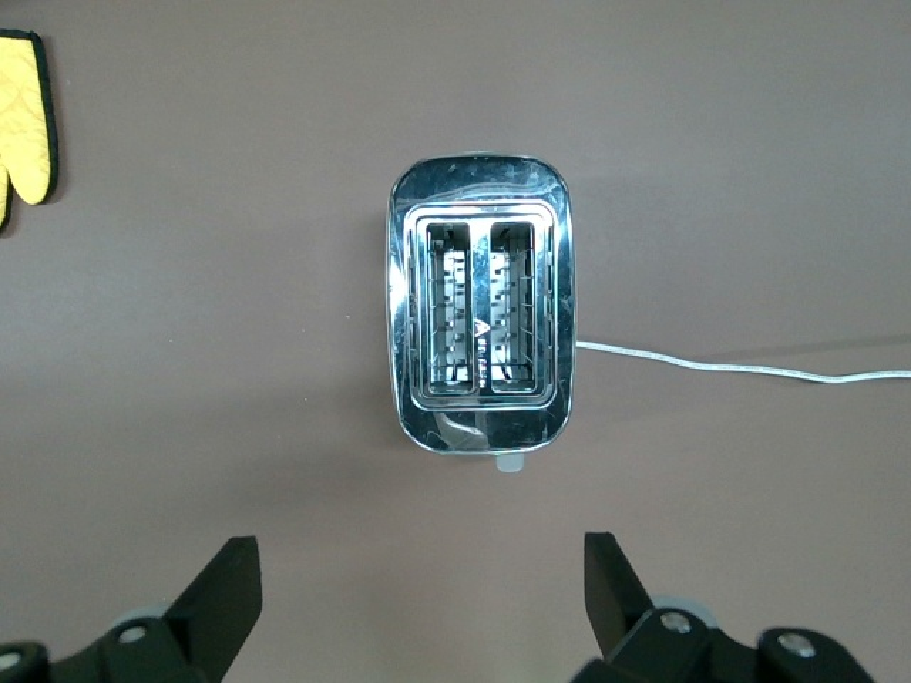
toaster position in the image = x=481, y=322
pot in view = 0.
